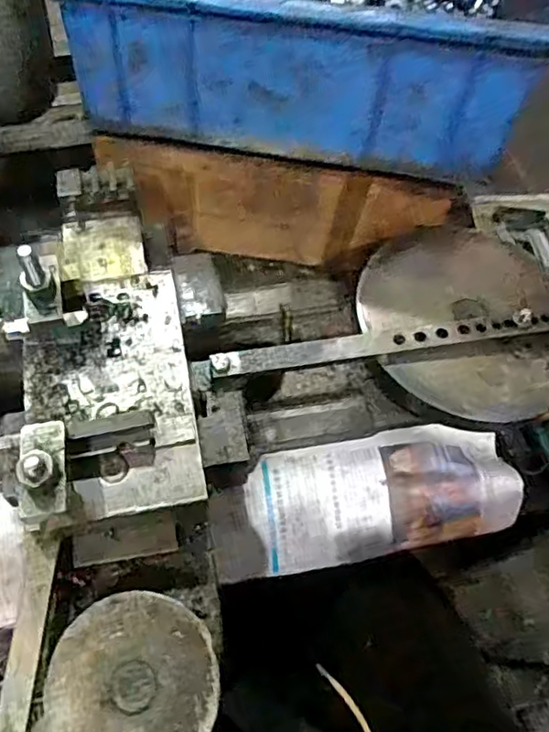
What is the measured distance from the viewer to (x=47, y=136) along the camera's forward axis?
2.620 ft

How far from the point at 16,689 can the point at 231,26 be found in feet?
1.534

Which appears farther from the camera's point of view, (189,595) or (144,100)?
(144,100)

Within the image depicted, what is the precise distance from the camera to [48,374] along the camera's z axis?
40.9 centimetres

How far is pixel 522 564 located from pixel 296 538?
925 millimetres

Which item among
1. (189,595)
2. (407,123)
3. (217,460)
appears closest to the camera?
(189,595)

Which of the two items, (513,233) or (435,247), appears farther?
(513,233)

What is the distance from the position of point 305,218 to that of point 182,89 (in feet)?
0.633

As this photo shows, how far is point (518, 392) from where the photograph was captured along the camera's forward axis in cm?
51.2

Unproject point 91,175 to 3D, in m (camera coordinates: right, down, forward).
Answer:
(-0.162, -0.169, 0.520)

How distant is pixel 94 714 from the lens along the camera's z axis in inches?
13.93

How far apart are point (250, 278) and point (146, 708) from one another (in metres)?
0.452

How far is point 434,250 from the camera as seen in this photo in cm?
58.0

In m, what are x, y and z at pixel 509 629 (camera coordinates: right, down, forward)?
(0.445, 0.502, 1.254)

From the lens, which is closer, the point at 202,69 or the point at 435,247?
the point at 202,69

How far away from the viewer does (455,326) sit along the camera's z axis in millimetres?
508

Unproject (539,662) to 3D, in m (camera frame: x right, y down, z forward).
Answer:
(0.493, 0.553, 1.239)

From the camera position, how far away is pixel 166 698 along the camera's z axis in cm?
36.0

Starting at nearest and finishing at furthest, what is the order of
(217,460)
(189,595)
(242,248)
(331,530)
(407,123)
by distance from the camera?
(189,595), (217,460), (407,123), (331,530), (242,248)

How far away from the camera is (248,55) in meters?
0.471

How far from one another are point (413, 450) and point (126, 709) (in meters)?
0.323

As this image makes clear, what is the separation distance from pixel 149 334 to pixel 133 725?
238 mm

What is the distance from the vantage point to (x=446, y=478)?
56.4 centimetres
